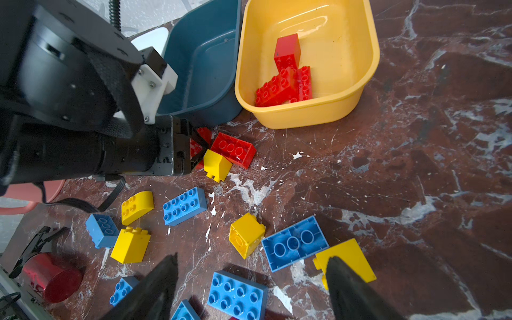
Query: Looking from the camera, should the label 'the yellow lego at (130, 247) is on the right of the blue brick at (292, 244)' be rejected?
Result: Yes.
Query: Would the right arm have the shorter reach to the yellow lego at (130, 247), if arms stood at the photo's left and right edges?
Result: No.
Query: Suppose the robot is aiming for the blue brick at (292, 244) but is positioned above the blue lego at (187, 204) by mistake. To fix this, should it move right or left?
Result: Right.
